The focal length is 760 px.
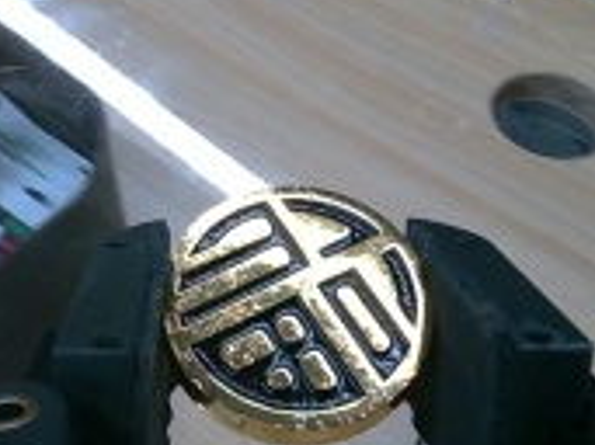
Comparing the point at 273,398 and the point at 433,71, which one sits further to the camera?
the point at 433,71

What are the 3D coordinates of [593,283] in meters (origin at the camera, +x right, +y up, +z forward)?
(0.104, -0.022, 0.279)

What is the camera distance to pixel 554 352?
2.89 inches

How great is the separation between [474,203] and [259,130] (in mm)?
90

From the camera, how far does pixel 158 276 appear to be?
0.09 meters

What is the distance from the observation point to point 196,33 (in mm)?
347

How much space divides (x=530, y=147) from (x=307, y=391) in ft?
0.83

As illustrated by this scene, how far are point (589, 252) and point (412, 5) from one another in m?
0.15

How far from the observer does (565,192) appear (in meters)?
0.30

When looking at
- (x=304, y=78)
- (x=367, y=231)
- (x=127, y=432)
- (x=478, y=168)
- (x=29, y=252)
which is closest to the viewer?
(x=127, y=432)

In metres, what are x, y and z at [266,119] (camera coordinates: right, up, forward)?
(-0.014, 0.043, 0.317)

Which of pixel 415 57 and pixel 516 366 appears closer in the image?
pixel 516 366

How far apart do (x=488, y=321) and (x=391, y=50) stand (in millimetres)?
283

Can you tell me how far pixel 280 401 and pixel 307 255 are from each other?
0.76 inches

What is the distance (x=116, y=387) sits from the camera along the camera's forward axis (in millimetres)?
71

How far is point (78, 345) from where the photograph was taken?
2.80 inches

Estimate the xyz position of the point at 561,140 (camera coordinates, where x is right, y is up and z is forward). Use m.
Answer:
(0.107, 0.033, 0.321)

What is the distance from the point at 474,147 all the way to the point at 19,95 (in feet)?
0.59

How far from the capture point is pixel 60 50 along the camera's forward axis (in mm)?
337

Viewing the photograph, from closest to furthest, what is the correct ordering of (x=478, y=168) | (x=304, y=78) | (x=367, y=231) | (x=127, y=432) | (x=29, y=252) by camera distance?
1. (x=127, y=432)
2. (x=367, y=231)
3. (x=29, y=252)
4. (x=478, y=168)
5. (x=304, y=78)

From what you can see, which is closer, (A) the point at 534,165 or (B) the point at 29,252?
(B) the point at 29,252

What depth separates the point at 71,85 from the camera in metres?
0.24

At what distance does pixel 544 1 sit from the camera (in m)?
0.37
